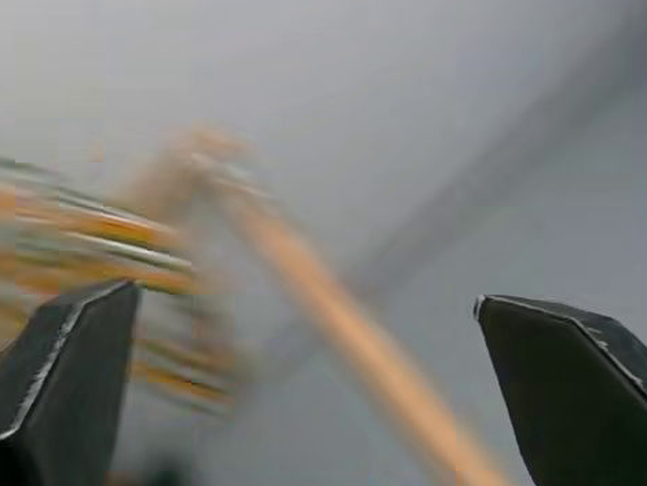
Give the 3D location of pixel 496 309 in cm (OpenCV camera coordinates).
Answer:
(3.2, 1.2, 10.4)

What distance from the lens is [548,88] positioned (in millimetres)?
902

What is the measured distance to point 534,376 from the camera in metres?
0.09

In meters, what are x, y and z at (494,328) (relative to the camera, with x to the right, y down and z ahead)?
(0.032, 0.016, 0.104)

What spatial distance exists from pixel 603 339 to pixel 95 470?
7.2 cm

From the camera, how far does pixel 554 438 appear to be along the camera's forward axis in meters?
0.08

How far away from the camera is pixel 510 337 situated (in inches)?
3.86

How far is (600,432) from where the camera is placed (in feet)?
0.24

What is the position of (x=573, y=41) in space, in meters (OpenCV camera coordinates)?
(0.379, -0.306, 0.879)

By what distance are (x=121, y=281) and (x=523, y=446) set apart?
0.246 feet

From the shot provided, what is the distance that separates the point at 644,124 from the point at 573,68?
13.7 cm

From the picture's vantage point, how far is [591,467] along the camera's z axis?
7.4 centimetres

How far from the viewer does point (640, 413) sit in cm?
6.7

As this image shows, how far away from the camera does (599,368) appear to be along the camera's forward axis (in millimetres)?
74

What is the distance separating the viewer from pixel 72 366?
66 millimetres
